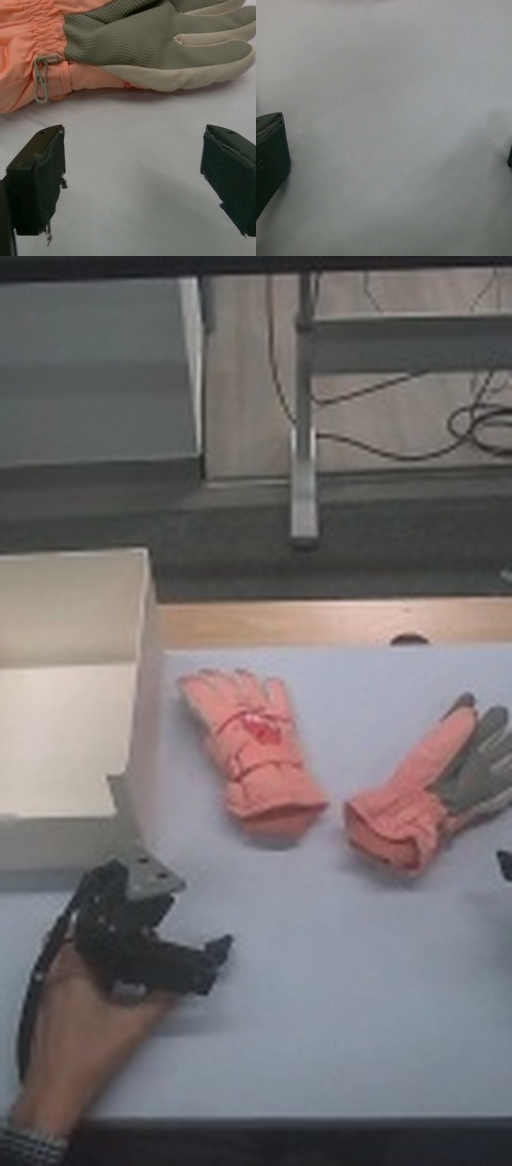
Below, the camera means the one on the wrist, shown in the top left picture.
What depth does the camera see the grey palm at (x=127, y=36) at (centimetres)?
14.0
I'm checking: point (x=206, y=107) further than 20 centimeters from the camera?
no
What is the depth value of point (x=142, y=19) (centimetres)?
14.8
Tell me how far into the scene point (x=10, y=49) sits, measured from the camera. [centimetres]
13.3
camera to point (x=51, y=45) distance pls
[centimetres]
13.8
